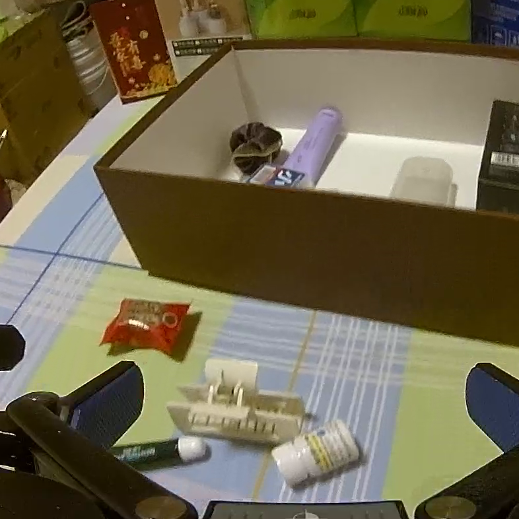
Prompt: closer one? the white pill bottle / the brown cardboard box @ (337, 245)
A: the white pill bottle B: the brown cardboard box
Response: A

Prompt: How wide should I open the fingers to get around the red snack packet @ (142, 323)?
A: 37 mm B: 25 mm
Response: A

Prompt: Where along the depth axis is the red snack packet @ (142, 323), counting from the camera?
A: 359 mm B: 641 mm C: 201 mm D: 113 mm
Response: A

